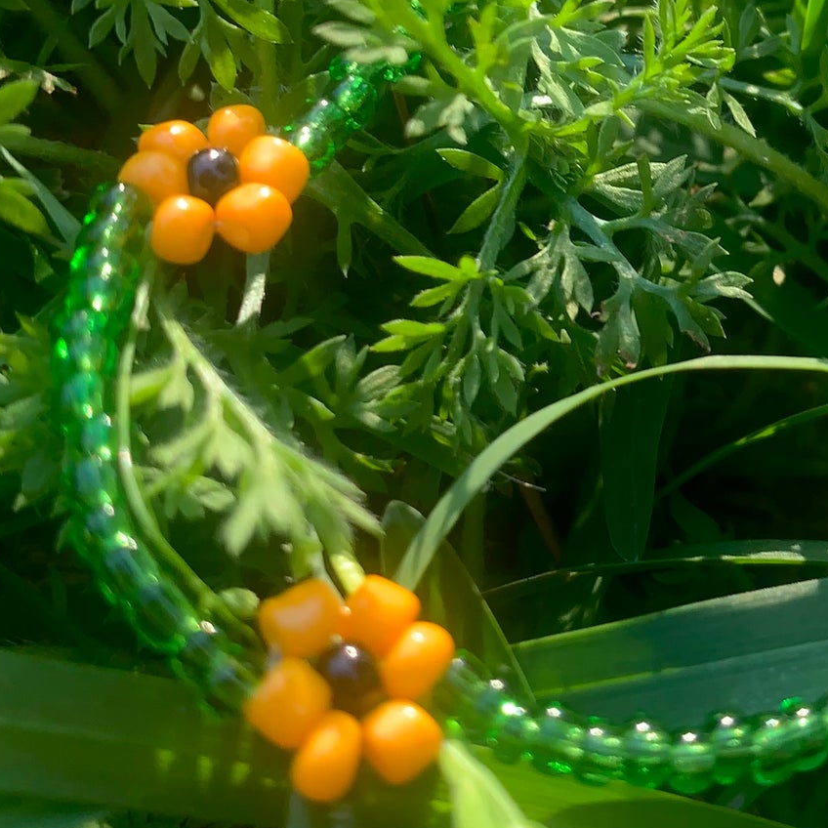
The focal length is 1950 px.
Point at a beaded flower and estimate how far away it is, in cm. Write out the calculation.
Position in the image: (349, 684)
Opposite edges: (349, 789), (363, 580)
Size in pixels = √((363 − 349)² + (789 − 580)²) = 209 px
Real size ≈ 1.0 cm
Depth = focal length × real size / size in pixels = 1950 × 1.0 / 209 = 9.3 cm
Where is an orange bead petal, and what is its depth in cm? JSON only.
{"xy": [327, 760], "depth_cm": 9.4}
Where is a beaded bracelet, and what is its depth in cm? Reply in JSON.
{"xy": [377, 628], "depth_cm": 9.8}
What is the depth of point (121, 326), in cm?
10.1
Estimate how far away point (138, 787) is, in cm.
9.7
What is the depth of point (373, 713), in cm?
9.7
